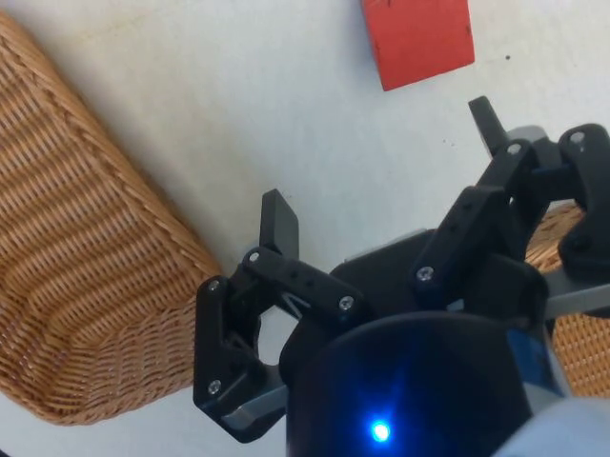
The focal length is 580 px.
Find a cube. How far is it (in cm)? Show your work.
Pixel: (418, 37)
Edges: (372, 46), (470, 23)
Apparent size = sqrt((470 - 372)^2 + (46 - 23)^2) = 101 px
Real size ≈ 5.0 cm
Depth = focal length * real size / apparent size = 580 * 5.0 / 101 = 28.7 cm
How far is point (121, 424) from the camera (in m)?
0.56
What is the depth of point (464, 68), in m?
0.36
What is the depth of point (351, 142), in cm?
38.8
